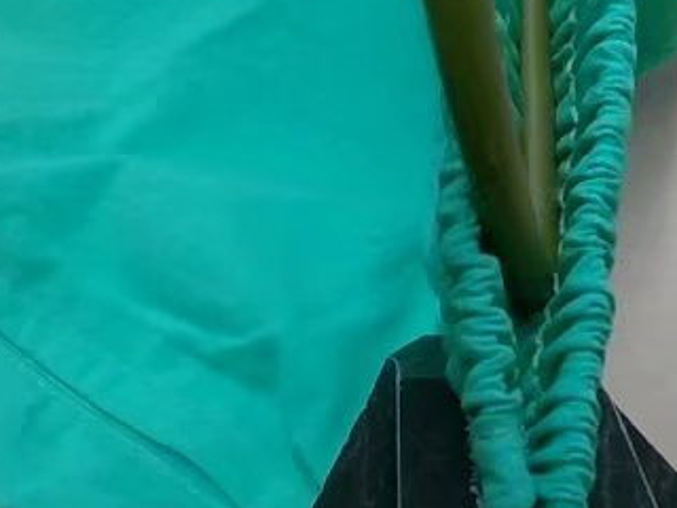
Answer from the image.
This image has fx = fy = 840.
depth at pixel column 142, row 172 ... 15.4 centimeters.
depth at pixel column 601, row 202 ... 6.9 centimeters.
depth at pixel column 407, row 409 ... 6.8 centimeters.
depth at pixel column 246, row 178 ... 15.0 centimeters.
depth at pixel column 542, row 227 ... 6.8 centimeters.
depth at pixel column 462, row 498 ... 6.1 centimeters.
